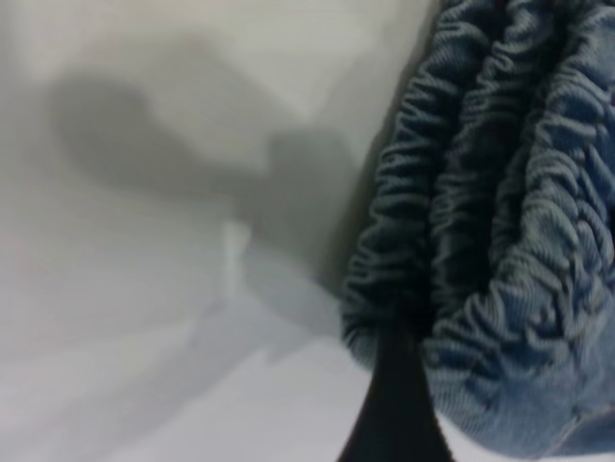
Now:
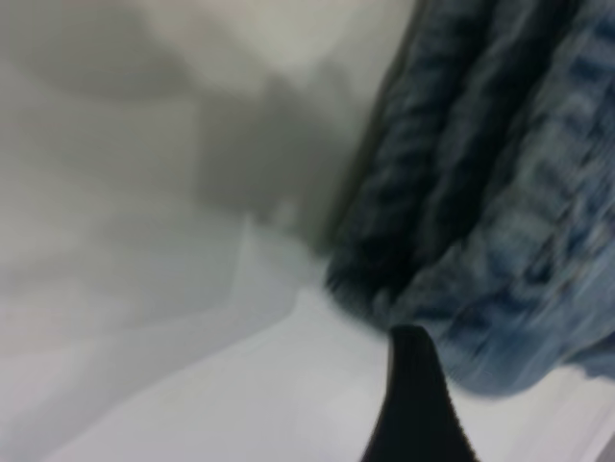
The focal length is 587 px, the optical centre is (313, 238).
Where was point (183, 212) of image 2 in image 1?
[279, 275]
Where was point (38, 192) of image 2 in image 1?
[183, 259]
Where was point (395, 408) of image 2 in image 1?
on the gripper
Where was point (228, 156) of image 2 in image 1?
[313, 231]
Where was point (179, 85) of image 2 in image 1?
[281, 179]
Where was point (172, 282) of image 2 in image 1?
[269, 333]
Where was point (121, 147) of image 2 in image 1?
[239, 225]
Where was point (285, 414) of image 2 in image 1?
out of view
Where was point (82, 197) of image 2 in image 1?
[210, 263]
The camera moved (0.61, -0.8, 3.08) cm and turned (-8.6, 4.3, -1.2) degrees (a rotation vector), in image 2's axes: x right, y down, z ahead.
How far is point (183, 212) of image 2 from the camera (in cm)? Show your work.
Match in image 1: (279, 275)
Lens distortion: small
Corrected for the turn = (279, 275) rotated by (8.6, -4.3, 1.2) degrees = (234, 185)
Disparity in x = 234 - 183 = 51 px
Pixels from centre = 234 - 313 = -79 px
Depth = (focal length * move right - pixels from centre * move ahead) / disparity = (587 * 0.61 - (-79) * 3.08) / 51 = (358.07 - (-243.32)) / 51 = 601.39 / 51 = 11.8 cm
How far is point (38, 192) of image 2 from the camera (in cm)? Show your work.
Match in image 1: (183, 259)
Lens distortion: small
Corrected for the turn = (183, 259) rotated by (8.6, -4.3, 1.2) degrees = (135, 167)
Disparity in x = 135 - 38 = 97 px
Pixels from centre = 135 - 313 = -178 px
Depth = (focal length * move right - pixels from centre * move ahead) / disparity = (587 * 0.61 - (-178) * 3.08) / 97 = (358.07 - (-548.24)) / 97 = 906.31 / 97 = 9.3 cm
